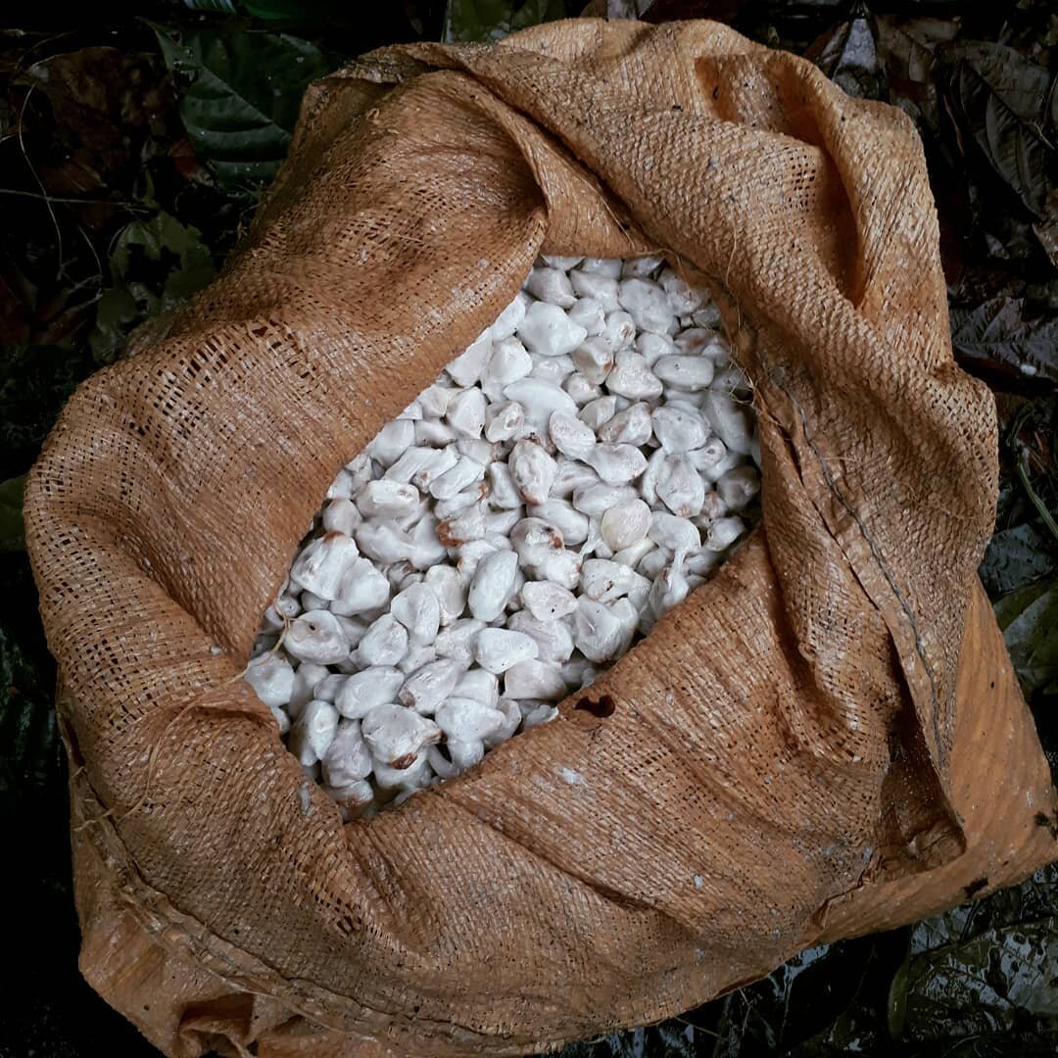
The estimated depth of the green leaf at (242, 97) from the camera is 877 mm.
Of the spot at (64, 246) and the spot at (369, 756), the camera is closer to the spot at (369, 756).
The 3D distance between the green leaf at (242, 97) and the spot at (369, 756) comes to 415 mm.
